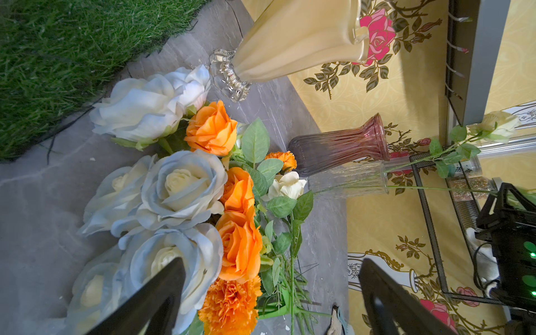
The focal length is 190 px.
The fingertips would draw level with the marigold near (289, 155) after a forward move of 0.301 metres.
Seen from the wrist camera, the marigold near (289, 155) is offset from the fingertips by 0.043 metres right.
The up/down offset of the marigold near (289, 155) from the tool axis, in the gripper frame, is 0.080 metres down.
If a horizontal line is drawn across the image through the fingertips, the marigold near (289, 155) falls above it.
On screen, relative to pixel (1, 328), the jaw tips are higher.
